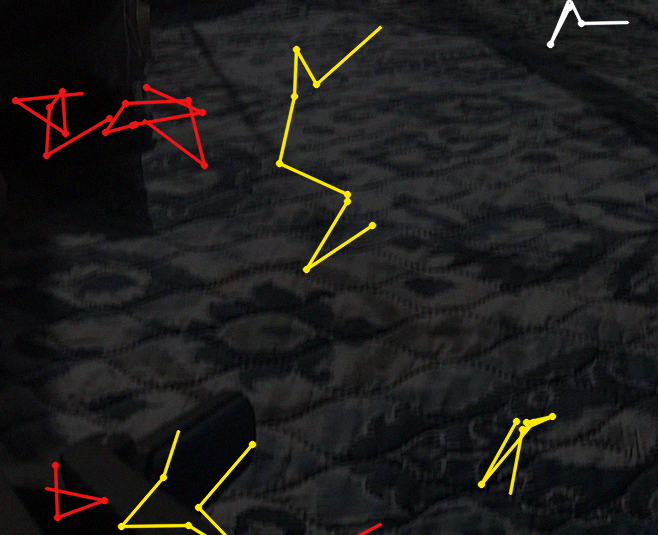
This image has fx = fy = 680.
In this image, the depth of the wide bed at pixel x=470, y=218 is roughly 0.536 metres.
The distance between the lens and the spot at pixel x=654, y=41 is 0.938 metres.
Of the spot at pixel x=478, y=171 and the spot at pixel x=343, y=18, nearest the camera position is the spot at pixel x=478, y=171.
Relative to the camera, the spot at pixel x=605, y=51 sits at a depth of 0.891 metres.
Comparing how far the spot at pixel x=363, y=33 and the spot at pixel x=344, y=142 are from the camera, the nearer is the spot at pixel x=344, y=142.
